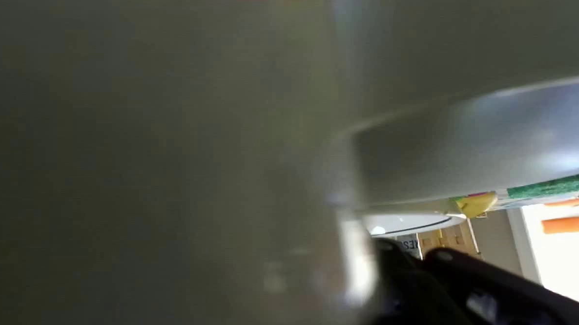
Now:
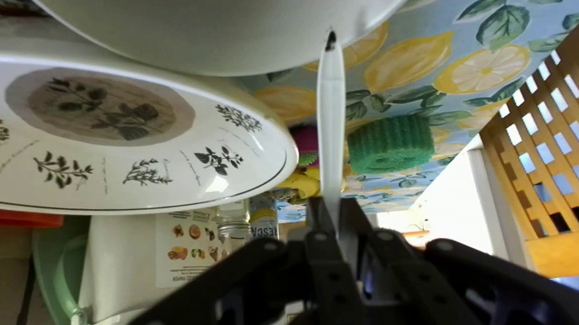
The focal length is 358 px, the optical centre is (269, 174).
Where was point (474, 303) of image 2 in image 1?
on the gripper
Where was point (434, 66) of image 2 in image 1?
out of view
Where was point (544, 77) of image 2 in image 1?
out of view
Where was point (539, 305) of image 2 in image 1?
on the gripper
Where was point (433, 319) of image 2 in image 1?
on the gripper
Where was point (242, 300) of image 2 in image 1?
on the gripper
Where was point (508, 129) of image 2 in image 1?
out of view
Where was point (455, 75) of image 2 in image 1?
out of view
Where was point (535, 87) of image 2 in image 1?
out of view
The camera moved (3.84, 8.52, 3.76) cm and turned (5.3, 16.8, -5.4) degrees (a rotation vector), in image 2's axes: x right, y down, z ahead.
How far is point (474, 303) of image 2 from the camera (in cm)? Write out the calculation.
Match in image 1: it moves with the camera, so can't triangulate
Estimated depth ≈ 10.9 cm
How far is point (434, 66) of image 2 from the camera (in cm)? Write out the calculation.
Match in image 1: out of view, so can't triangulate
Estimated depth ≈ 29.8 cm
